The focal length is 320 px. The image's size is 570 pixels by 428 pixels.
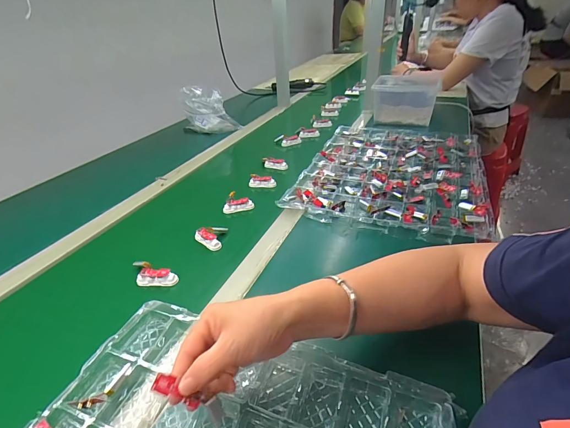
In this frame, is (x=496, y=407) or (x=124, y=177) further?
(x=124, y=177)

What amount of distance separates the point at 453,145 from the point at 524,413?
749mm

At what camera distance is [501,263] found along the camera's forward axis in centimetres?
30.2

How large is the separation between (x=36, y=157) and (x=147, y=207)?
0.68 metres

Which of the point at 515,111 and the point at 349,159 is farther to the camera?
the point at 515,111

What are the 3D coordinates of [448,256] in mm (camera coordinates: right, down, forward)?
(183, 48, 361)

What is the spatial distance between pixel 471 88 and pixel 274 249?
49.43 inches

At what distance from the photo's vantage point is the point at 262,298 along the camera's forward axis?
1.004 feet

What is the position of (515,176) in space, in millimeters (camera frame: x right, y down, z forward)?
(1595, -257, 2256)

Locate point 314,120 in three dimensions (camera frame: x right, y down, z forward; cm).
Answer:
(9.5, -30.4, 105.8)

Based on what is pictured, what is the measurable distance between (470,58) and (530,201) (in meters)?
1.22

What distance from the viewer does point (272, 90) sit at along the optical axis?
4.791 ft

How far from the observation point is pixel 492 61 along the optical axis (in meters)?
1.29

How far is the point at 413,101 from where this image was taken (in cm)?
111.0

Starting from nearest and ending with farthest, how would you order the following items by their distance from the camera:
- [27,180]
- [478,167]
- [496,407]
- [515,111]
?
1. [496,407]
2. [478,167]
3. [27,180]
4. [515,111]

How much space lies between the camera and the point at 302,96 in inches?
53.55

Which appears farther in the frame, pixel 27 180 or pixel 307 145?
pixel 27 180

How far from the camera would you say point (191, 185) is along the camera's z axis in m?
0.83

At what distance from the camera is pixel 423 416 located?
1.021ft

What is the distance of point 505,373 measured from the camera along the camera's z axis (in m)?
1.01

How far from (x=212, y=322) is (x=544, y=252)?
0.29 meters

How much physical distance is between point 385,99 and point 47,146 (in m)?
1.14

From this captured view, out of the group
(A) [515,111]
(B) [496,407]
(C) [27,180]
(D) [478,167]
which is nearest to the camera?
(B) [496,407]
